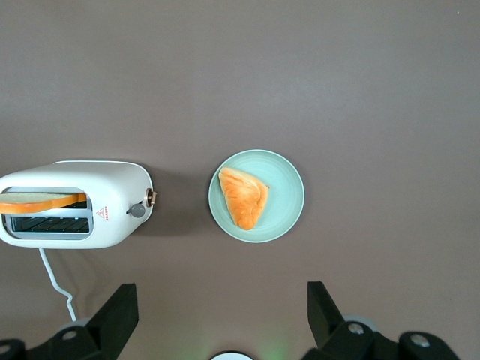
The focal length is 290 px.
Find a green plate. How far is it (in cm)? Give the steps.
Position in the image: (271, 168)
Opposite edges: (208, 196), (304, 196)
Apparent size = 304 - 208 = 96 px
Real size: about 19.8 cm
Depth = focal length * real size / apparent size = 290 * 19.8 / 96 = 59.8 cm
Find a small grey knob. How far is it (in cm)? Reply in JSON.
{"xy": [137, 210], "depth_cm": 47.9}
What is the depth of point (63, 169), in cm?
51.1
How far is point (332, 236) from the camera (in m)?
0.63
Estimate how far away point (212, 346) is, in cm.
68.2
